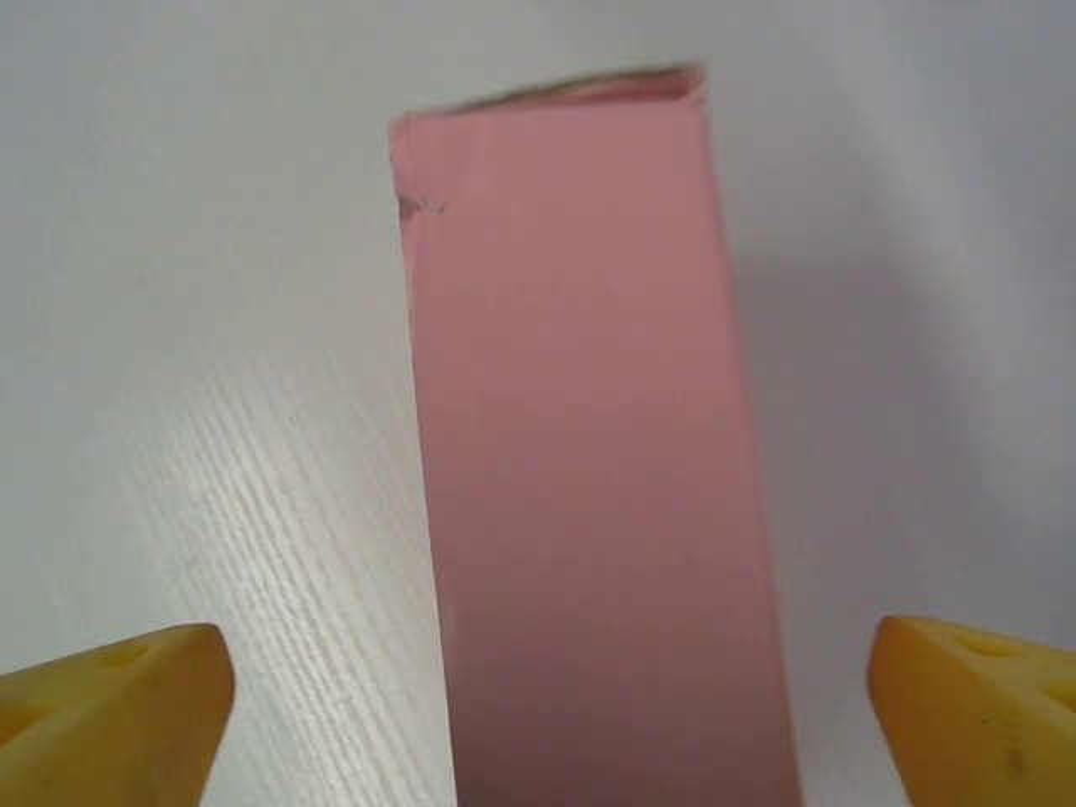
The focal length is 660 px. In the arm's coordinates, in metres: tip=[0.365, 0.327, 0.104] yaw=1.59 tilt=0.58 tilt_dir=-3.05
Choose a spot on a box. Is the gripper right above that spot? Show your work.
Box: pixel (580, 453)
Going straight down, the gripper lands at: (548, 652)
Gap right in the picture ~ 0.005 m
Gap up in the picture ~ 0.028 m
Picture right, in the arm's axes = (cos(yaw), sin(yaw)) = (cos(1.59), sin(1.59)) = (-0.019, 1.000)
Picture up, in the arm's axes = (-sin(yaw), cos(yaw)) = (-1.000, -0.019)
Move = gap right * picture right + gap up * picture up = 0.005 * (-0.019, 1.000) + 0.028 * (-1.000, -0.019) = (-0.028, 0.004) m
Goal = tip + move = (0.365, 0.327) + (-0.028, 0.004) = (0.337, 0.331) m
Distance to move = sqrt((-0.028)**2 + 0.004**2) = 0.028 m
Lined up (within 0.02 m)? 0.028 >= 0.02, so no
